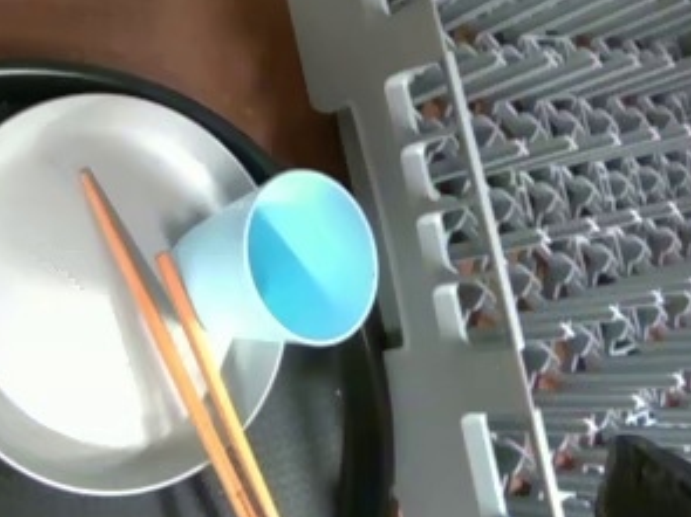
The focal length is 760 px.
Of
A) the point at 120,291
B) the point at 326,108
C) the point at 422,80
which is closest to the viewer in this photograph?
the point at 120,291

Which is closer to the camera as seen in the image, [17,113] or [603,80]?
[17,113]

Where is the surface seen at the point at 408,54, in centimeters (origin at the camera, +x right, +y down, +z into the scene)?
(3.3, -11.3, 42.2)

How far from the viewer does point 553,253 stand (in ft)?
1.918

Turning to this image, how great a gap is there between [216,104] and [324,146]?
80mm

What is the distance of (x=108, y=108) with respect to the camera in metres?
0.356

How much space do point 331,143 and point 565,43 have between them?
0.908ft

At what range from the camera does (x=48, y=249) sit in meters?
0.341

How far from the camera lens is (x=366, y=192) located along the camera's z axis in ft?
1.524

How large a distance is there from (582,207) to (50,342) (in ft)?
1.421

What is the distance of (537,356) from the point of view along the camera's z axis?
54.9 cm

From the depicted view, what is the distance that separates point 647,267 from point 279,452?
38.6cm

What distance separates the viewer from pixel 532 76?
0.533 meters

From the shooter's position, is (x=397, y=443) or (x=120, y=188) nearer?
(x=120, y=188)

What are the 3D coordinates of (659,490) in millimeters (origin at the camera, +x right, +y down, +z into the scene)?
(34, 25, 91)

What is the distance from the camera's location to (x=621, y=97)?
70.2 cm

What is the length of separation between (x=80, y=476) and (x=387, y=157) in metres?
0.237

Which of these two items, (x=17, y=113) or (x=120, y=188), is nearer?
(x=17, y=113)

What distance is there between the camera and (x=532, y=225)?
1.899 feet

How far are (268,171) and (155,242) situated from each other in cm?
7.6

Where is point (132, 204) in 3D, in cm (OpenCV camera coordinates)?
(-10.8, -2.7, 37.4)

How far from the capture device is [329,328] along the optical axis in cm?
34.4

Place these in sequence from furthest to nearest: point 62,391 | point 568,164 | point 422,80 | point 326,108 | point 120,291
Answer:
point 568,164
point 326,108
point 422,80
point 120,291
point 62,391
